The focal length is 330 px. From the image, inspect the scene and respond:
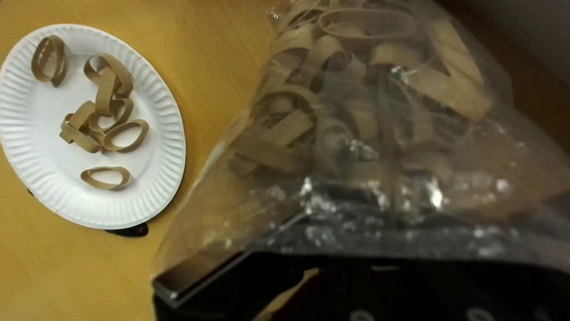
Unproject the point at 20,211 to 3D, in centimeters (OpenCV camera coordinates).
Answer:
(-33.7, 6.4, 41.7)

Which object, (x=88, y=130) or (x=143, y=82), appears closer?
(x=143, y=82)

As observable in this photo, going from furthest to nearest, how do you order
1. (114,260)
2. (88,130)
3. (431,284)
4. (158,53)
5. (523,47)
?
(114,260) → (88,130) → (158,53) → (523,47) → (431,284)

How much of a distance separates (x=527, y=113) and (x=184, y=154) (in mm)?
325

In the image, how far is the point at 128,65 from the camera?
0.324 metres

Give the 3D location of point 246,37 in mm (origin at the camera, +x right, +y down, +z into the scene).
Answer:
(-35, -115, 305)

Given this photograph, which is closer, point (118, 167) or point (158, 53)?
point (158, 53)

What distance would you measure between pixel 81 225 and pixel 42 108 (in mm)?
147

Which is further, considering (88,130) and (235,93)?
(88,130)

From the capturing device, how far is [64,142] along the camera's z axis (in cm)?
37.1

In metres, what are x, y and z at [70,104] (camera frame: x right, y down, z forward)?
(-0.233, -0.061, 0.356)

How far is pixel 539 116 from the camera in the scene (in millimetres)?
288

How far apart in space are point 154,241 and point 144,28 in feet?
0.788

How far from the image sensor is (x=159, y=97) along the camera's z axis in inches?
12.92

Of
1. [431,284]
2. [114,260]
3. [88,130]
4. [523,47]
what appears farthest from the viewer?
[114,260]

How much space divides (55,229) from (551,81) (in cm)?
55.9

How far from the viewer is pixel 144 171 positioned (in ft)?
1.200

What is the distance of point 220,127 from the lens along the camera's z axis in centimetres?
33.6

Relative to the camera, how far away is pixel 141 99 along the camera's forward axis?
0.341 m

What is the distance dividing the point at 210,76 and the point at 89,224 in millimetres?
232

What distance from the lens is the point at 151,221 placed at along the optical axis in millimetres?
387

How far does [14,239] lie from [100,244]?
13.0 centimetres

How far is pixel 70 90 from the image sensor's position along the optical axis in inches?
13.79
